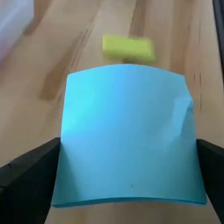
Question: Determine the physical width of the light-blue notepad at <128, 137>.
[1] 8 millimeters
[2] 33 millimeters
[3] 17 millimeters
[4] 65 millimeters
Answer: 4

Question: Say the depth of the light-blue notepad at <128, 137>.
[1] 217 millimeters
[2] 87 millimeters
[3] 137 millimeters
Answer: 2

